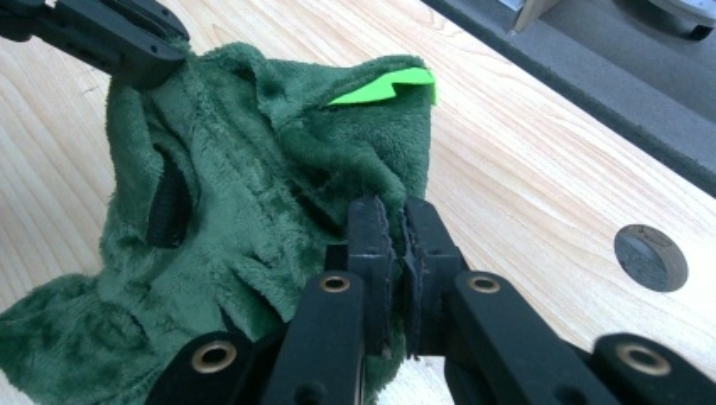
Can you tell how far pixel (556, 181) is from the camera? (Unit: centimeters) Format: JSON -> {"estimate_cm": 27.7}
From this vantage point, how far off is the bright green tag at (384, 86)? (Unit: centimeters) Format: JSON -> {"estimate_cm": 12.5}
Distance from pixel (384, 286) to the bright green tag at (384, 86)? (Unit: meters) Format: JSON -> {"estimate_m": 0.074}
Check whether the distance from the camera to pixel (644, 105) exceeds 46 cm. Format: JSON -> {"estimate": true}
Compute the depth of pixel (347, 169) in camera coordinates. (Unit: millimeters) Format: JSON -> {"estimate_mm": 110}
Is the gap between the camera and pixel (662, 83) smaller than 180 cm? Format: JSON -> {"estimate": true}
